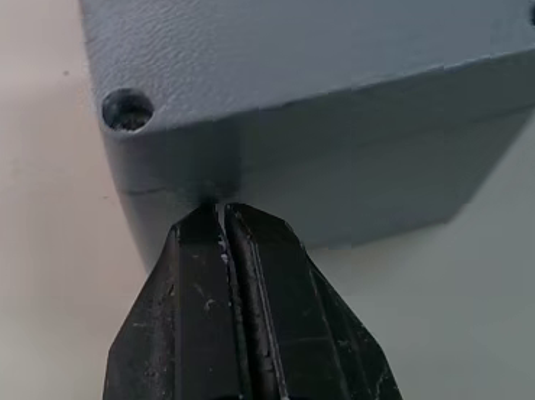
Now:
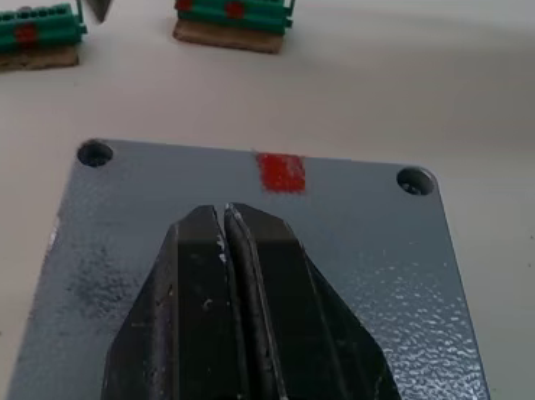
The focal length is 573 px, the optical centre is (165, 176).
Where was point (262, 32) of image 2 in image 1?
out of view
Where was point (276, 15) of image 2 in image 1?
out of view
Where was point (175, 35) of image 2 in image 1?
out of view
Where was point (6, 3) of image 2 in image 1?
out of view
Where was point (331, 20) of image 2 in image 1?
out of view
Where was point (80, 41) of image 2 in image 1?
out of view
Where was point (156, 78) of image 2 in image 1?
out of view
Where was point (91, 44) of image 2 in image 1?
out of view
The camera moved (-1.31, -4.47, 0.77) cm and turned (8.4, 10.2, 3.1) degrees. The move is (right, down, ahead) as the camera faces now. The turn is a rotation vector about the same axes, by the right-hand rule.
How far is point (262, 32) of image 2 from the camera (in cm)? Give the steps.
Same point in image 1: out of view, so can't triangulate
Depth by eye ≈ 23.5 cm
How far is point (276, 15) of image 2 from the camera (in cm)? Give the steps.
Same point in image 1: out of view, so can't triangulate
Depth by eye ≈ 22.7 cm
